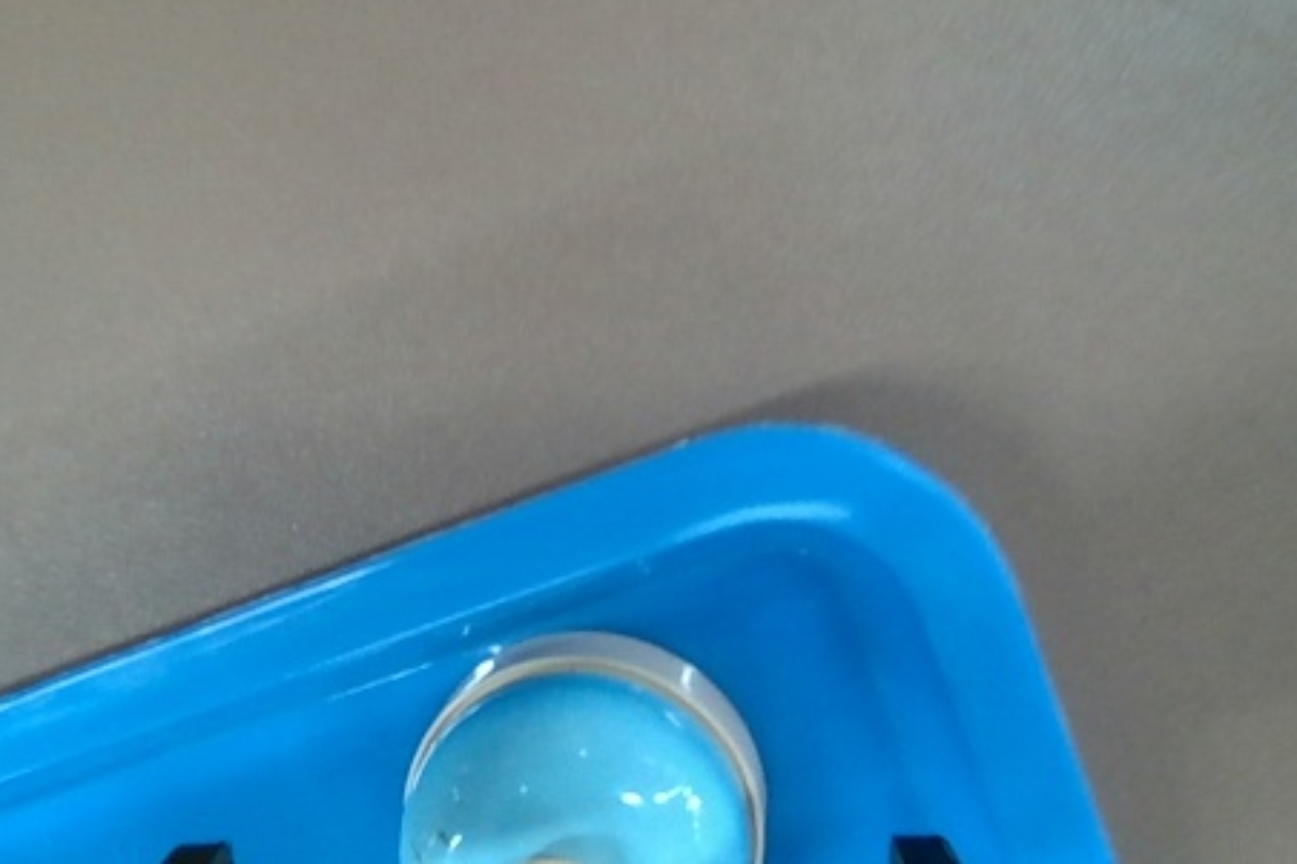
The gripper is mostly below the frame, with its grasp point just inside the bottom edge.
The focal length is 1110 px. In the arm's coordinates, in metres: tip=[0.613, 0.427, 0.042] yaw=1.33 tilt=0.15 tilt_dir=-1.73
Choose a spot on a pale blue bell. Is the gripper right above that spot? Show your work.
Pale blue bell: at (581, 830)
Where the gripper would land: (566, 850)
Gap right in the image ≈ 0.001 m
Gap up in the image ≈ 0.001 m
Image right, in the arm's axes = (cos(yaw), sin(yaw)) = (cos(1.33), sin(1.33)) = (0.238, 0.971)
Image up, in the arm's axes = (-sin(yaw), cos(yaw)) = (-0.971, 0.238)
Move = gap right × image right + gap up × image up = 0.001 × (0.238, 0.971) + 0.001 × (-0.971, 0.238) = (-0.001, 0.001) m
Goal = tip + move = (0.613, 0.427) + (-0.001, 0.001) = (0.612, 0.428) m
Distance to move = √((-0.001)² + 0.001²) = 0.001 m
Lined up (within 0.02 m)? 0.001 < 0.02, so yes
